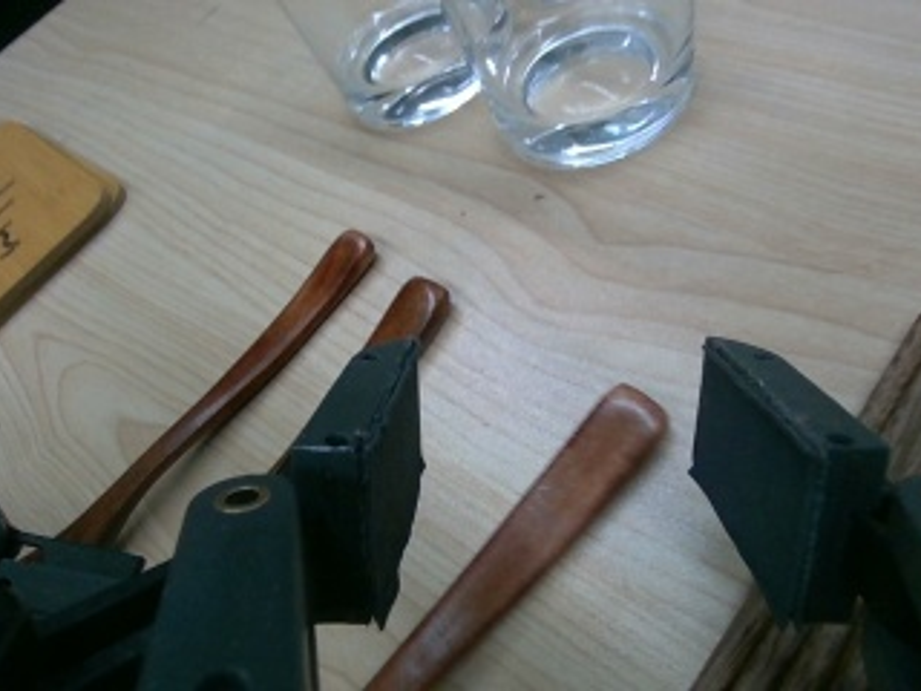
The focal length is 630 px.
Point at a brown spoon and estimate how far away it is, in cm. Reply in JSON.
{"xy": [614, 441], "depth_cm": 13.9}
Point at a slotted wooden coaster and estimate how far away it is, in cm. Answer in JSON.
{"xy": [15, 202], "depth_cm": 27.5}
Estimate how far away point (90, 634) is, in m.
0.061
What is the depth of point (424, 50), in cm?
22.1
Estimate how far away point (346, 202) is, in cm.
21.6
